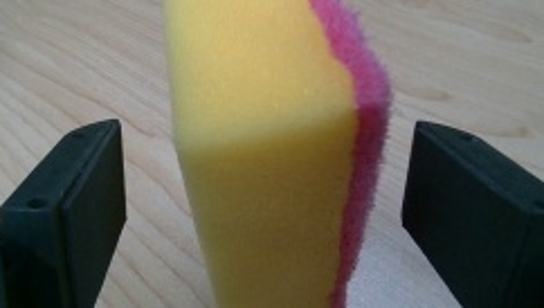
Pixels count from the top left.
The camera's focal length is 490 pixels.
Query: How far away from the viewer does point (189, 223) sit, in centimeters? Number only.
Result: 17.9
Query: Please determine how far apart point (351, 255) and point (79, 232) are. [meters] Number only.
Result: 0.048
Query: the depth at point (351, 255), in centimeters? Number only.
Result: 9.2
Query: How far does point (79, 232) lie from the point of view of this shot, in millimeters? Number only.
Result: 74
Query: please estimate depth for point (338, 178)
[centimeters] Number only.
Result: 7.3
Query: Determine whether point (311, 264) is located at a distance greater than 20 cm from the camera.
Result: Nope.
